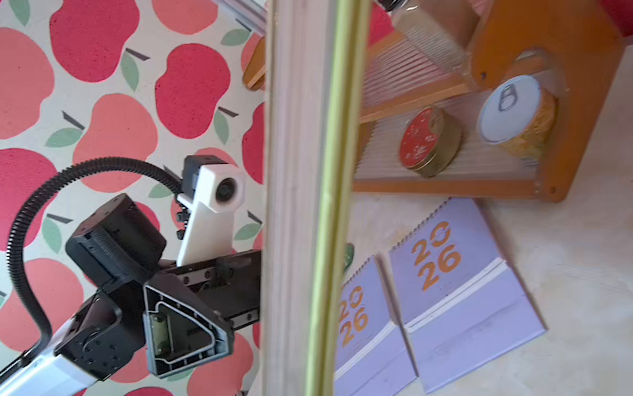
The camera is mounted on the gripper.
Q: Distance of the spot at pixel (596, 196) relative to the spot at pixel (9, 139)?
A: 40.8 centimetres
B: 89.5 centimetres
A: B
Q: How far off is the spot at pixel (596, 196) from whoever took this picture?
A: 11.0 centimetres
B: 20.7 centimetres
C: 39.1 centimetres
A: C
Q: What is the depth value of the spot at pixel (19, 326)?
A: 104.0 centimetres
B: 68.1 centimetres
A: B
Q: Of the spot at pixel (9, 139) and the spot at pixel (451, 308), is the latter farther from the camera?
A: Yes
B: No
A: B
